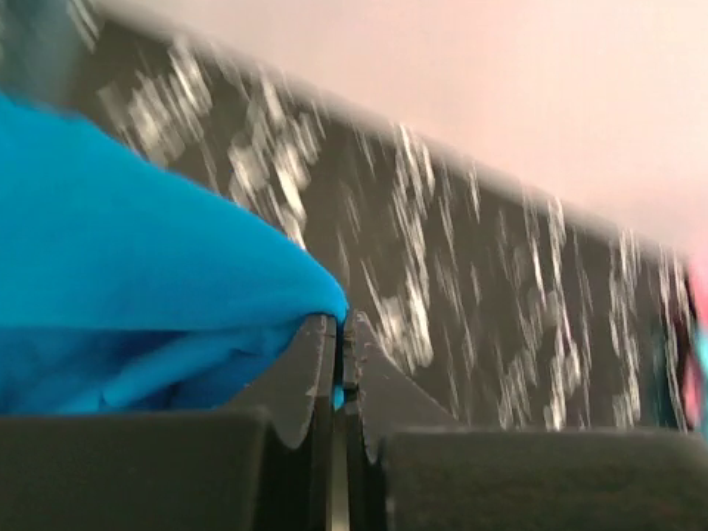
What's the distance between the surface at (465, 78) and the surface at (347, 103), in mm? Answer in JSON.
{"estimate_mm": 118}

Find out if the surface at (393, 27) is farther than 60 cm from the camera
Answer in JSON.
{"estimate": false}

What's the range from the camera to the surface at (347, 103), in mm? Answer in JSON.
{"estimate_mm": 555}

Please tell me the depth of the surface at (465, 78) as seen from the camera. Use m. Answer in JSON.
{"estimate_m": 0.500}

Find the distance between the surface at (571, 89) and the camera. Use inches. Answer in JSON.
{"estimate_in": 19.6}

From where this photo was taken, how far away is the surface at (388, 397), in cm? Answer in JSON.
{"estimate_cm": 8.7}

